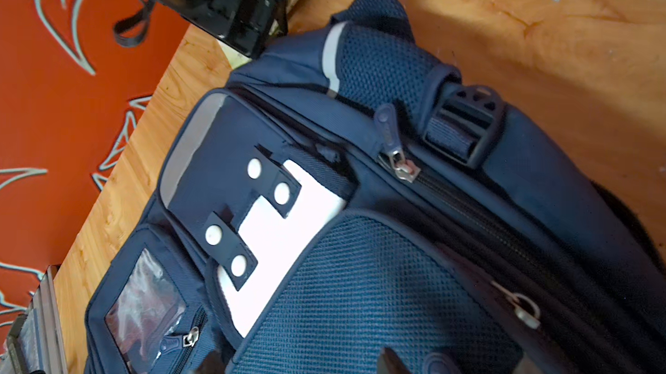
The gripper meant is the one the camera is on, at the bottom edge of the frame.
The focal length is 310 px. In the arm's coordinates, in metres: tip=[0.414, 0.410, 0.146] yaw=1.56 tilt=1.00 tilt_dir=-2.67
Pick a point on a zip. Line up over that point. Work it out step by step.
Zip: at (189, 339)
Where the gripper would land: (368, 347)
Error right in the image: about -0.157 m
Error up in the image: about -0.004 m
Image right, in the arm's axes = (cos(yaw), sin(yaw)) = (cos(1.56), sin(1.56)) = (0.011, 1.000)
Image up, in the arm's axes = (-sin(yaw), cos(yaw)) = (-1.000, 0.011)
Move = error right * image right + error up * image up = -0.157 * (0.011, 1.000) + (-0.004) * (-1.000, 0.011) = (0.002, -0.157) m
Goal = tip + move = (0.414, 0.410) + (0.002, -0.157) = (0.416, 0.253) m
Length of the move = sqrt(0.002^2 + (-0.157)^2) = 0.157 m
Lined up already (within 0.02 m)? 0.157 >= 0.02, so no
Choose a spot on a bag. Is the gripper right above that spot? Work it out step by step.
Bag: at (345, 154)
Where the gripper would land: (368, 347)
Error right in the image: about -0.015 m
Error up in the image: about 0.101 m
Image right, in the arm's axes = (cos(yaw), sin(yaw)) = (cos(1.56), sin(1.56)) = (0.011, 1.000)
Image up, in the arm's axes = (-sin(yaw), cos(yaw)) = (-1.000, 0.011)
Move = error right * image right + error up * image up = -0.015 * (0.011, 1.000) + 0.101 * (-1.000, 0.011) = (-0.101, -0.014) m
Goal = tip + move = (0.414, 0.410) + (-0.101, -0.014) = (0.313, 0.396) m
Length of the move = sqrt((-0.101)^2 + (-0.014)^2) = 0.102 m
Lined up (within 0.02 m)? 0.102 >= 0.02, so no
